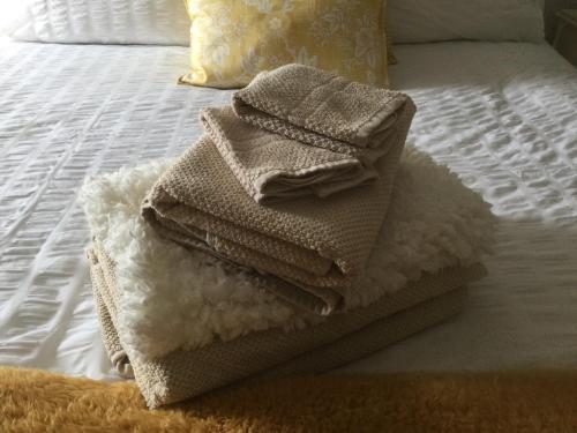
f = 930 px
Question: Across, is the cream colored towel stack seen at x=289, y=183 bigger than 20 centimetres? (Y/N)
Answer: Y

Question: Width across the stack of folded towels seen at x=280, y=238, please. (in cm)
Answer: ~41 centimetres

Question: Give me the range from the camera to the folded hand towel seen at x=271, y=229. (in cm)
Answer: ~94 centimetres

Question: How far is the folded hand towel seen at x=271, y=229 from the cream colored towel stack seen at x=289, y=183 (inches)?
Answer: ~2 inches

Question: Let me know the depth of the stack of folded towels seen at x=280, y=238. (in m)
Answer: ~0.94 metres

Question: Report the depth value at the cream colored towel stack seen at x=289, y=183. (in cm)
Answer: ~97 centimetres

